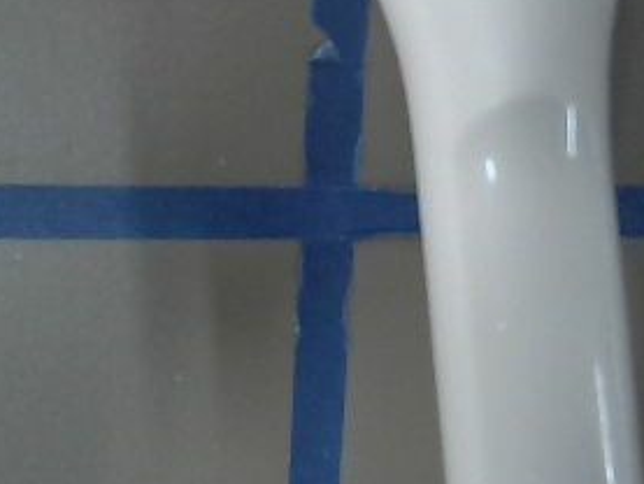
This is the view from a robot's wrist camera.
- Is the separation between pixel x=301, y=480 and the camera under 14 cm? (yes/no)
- No
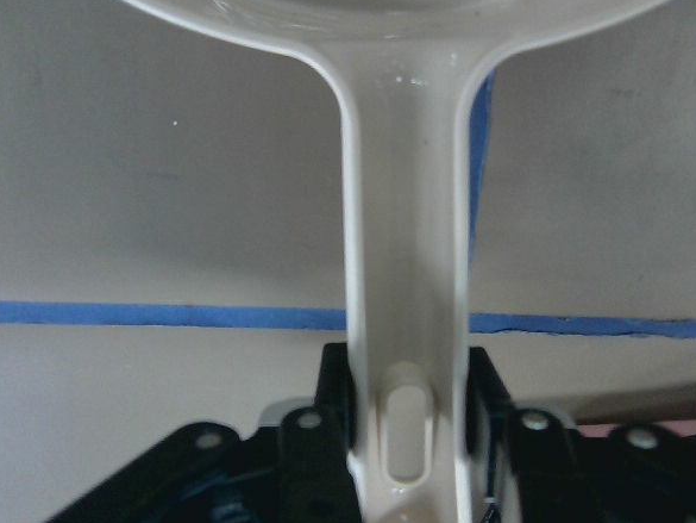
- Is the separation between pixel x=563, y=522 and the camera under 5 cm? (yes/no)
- No
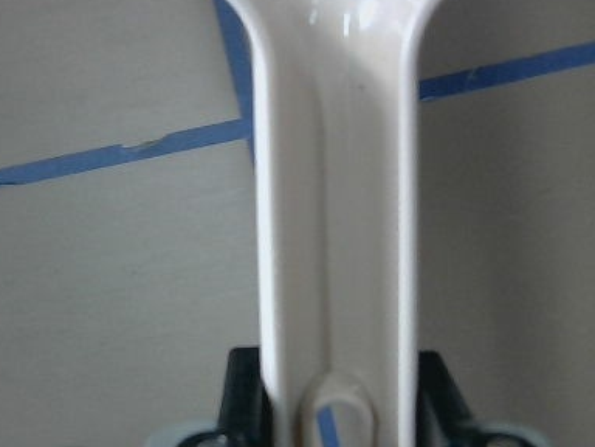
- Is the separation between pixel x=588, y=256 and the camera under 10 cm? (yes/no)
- No
